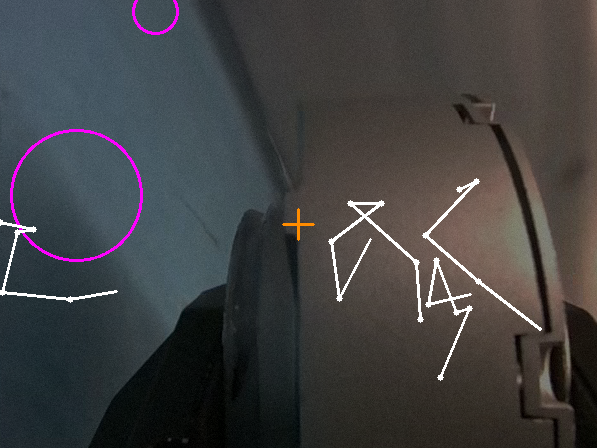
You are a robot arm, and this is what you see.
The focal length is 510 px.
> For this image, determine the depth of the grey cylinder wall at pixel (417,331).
6.0 cm
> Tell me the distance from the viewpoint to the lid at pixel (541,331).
6.0 cm
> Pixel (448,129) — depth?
7.7 cm
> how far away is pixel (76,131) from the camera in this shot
16.6 cm
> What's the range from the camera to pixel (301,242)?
6.6 cm
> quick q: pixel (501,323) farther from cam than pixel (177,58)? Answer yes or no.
No
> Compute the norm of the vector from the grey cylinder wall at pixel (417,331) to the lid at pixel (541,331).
1.6 cm
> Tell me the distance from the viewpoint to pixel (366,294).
6.2 cm
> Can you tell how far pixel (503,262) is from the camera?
6.4 cm
